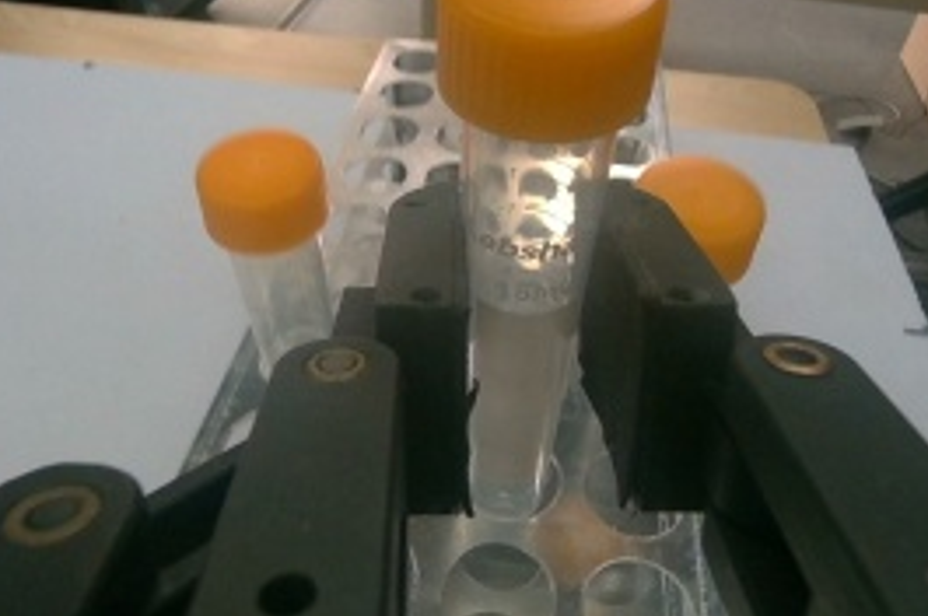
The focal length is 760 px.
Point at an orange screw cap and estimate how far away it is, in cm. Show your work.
Location: (712, 197)
Edge pixels: (671, 159), (754, 245)
Apparent span = sqrt((754 - 671)**2 + (245 - 159)**2) = 120 px
Physical span ~ 1.9 cm
Distance from the camera = focal length * physical span / apparent span = 760 * 1.9 / 120 = 12.0 cm
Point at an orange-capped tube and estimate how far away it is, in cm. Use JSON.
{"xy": [260, 176], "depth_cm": 12.3}
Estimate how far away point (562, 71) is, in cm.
6.3
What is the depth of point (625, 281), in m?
0.08
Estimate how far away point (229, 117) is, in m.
0.37
